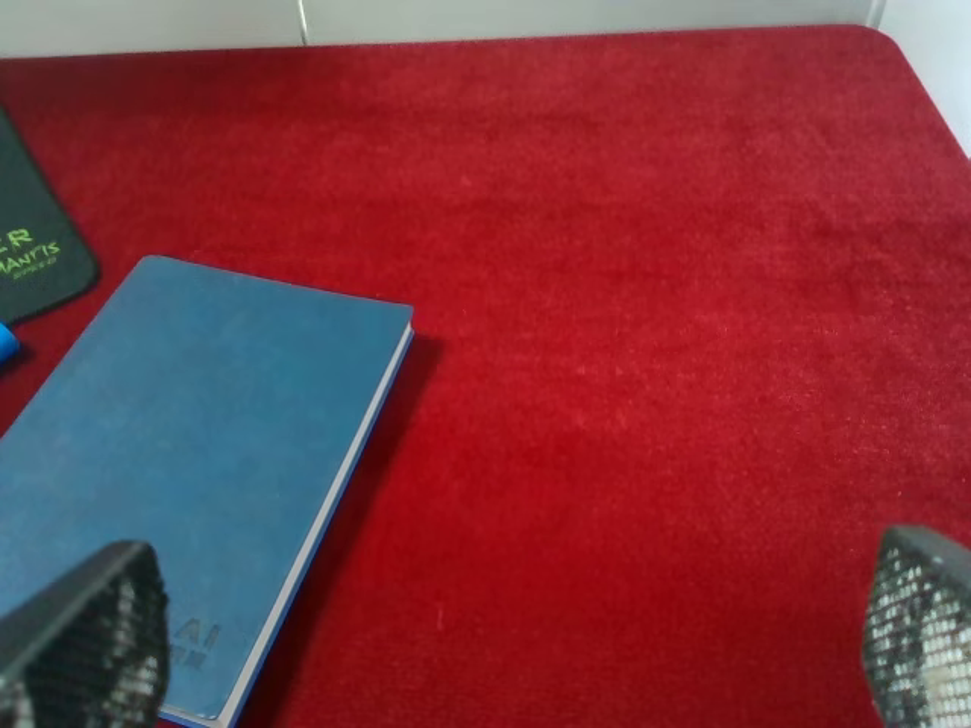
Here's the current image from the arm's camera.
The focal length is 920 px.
How far in front of the end effector tip, along its axis, is the notebook near (201, 425)?
A) 0.433 m B) 0.283 m
Answer:
B
Is the target, the notebook near (201, 425), left or right of where the fingers are?
A) right B) left
Answer:
B
